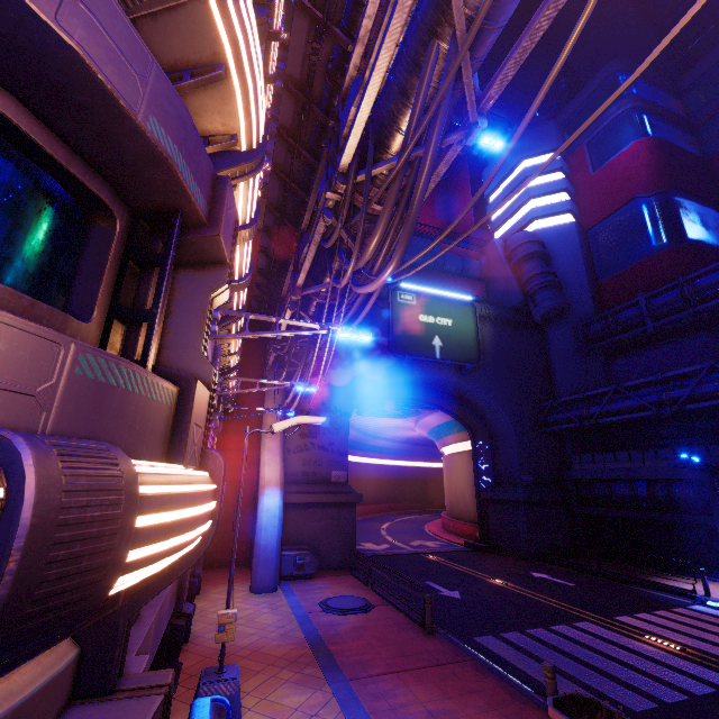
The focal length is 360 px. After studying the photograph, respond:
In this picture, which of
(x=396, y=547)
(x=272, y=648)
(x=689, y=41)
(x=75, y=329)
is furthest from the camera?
(x=689, y=41)

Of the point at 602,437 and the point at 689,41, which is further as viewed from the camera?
the point at 689,41

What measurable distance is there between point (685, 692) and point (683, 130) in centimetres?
4218

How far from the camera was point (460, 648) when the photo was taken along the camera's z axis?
34.7 feet

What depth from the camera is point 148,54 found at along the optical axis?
273 centimetres

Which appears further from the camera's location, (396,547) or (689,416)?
(396,547)

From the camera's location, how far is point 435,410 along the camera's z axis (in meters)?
33.8

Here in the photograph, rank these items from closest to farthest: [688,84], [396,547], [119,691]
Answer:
[119,691] → [396,547] → [688,84]

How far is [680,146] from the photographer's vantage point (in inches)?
1210

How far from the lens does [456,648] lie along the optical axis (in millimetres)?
10562

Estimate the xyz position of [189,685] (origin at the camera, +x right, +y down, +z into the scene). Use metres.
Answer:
(-4.02, 7.71, 8.49)

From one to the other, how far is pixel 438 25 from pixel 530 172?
3735 cm

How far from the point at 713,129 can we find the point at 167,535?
4779 cm

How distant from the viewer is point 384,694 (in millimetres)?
8234

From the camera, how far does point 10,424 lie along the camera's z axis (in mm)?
1708

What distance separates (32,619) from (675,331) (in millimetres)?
33084

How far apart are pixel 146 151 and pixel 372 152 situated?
5.46 metres

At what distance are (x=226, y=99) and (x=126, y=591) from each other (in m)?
4.74

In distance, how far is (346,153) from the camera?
709 cm

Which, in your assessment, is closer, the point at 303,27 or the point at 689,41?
the point at 303,27

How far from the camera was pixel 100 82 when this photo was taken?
2328 millimetres

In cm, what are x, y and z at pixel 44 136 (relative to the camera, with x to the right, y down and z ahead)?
(-215, -152, 246)

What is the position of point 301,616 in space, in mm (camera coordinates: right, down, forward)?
(-2077, 9216, 12906)
